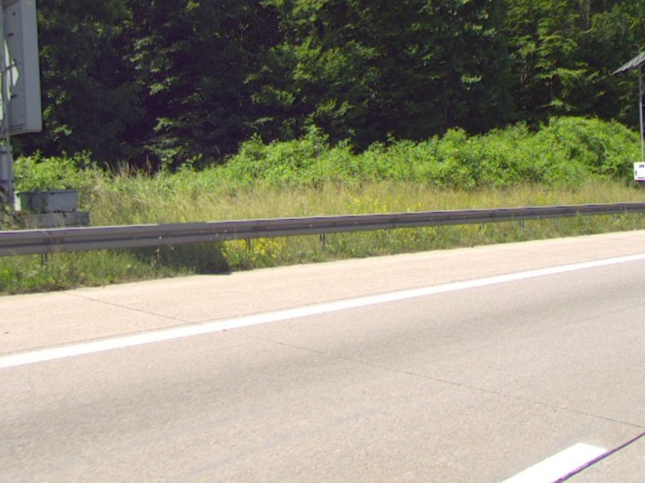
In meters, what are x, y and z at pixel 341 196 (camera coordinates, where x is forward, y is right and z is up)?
(18.74, 0.42, 1.05)

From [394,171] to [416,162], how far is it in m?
1.80

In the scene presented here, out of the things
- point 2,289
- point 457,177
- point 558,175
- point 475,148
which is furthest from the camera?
point 558,175

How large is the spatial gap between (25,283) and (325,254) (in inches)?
230

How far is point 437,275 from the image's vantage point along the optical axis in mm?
11969

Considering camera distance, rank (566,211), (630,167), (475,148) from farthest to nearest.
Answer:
(630,167) > (475,148) > (566,211)

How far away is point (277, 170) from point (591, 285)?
11.6 metres

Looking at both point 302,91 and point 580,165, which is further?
point 302,91

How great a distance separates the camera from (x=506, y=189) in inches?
1085

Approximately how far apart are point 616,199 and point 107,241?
2023 centimetres

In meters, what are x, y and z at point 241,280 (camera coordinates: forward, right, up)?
(10.76, -1.14, -0.53)

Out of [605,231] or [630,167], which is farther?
[630,167]

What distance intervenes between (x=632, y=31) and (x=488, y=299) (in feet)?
231

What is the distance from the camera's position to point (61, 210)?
12224 millimetres

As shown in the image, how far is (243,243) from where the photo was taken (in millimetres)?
12476

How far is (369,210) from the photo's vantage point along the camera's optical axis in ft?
61.6

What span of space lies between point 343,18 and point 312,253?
37810 mm

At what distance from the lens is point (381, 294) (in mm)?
9919

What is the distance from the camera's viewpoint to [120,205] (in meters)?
15.8

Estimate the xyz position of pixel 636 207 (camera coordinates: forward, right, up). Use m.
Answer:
(25.37, 9.33, 1.08)

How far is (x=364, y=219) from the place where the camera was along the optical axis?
15205mm

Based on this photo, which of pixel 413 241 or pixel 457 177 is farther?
pixel 457 177

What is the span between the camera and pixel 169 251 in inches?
483
